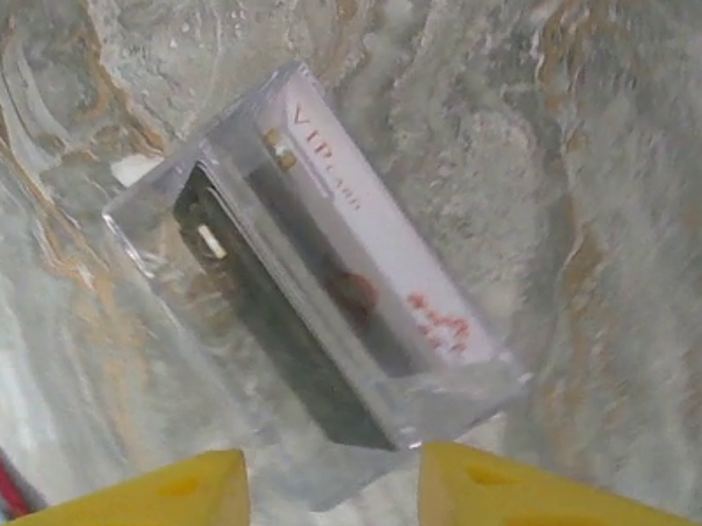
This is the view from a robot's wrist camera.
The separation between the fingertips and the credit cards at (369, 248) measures 4 inches.
